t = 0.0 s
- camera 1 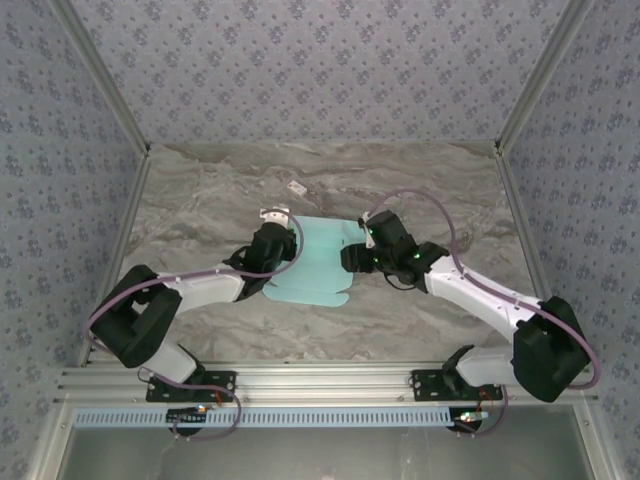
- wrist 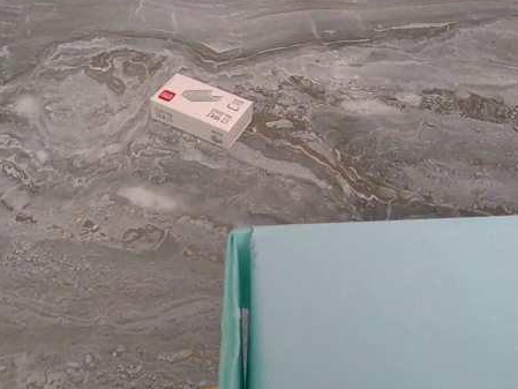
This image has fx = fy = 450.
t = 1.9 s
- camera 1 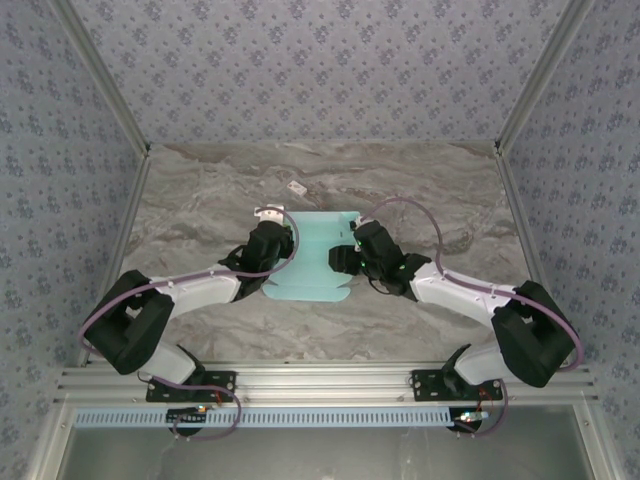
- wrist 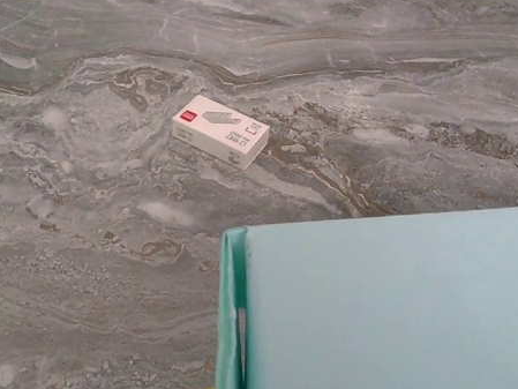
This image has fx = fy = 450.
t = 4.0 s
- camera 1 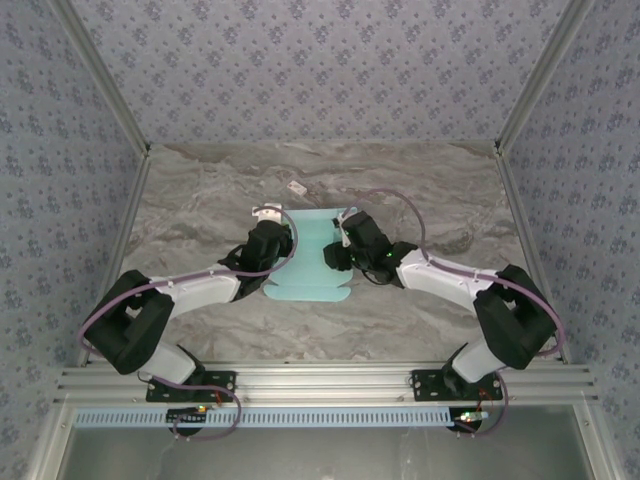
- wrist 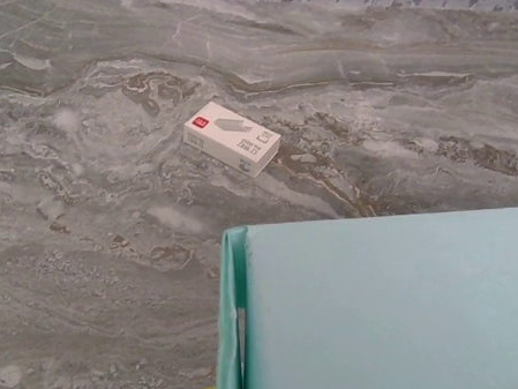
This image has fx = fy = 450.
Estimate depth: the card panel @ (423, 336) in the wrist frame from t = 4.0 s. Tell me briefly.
Maybe 5.4 centimeters.

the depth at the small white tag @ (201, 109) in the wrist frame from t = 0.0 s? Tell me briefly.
26.5 centimeters or so.

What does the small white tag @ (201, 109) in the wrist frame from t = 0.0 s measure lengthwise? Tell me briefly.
Probably 5.7 centimeters.

